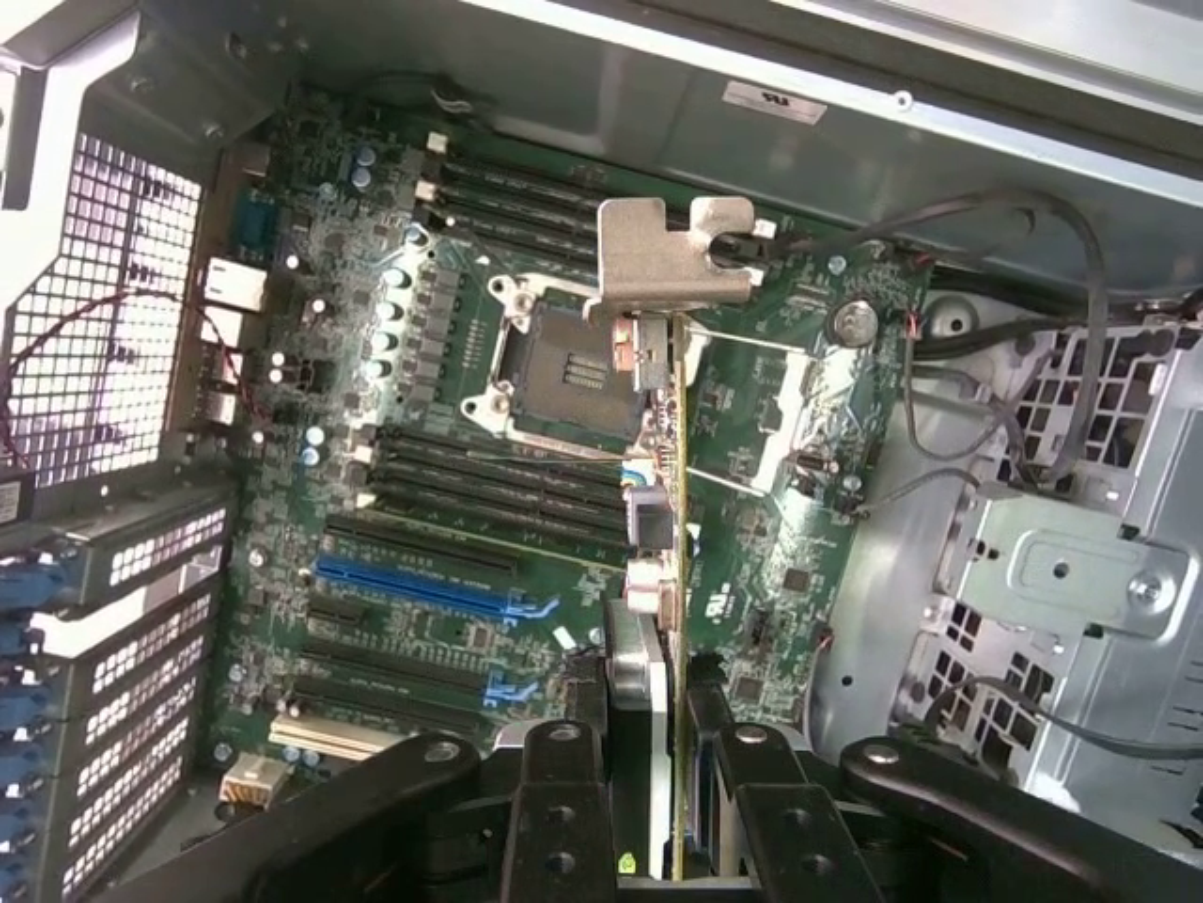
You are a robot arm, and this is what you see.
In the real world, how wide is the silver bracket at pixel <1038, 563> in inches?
roughly 1.9 inches
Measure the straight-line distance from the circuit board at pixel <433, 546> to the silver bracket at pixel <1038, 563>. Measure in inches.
roughly 9.9 inches
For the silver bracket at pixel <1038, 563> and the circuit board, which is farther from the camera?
the circuit board
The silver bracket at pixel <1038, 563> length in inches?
roughly 3.4 inches
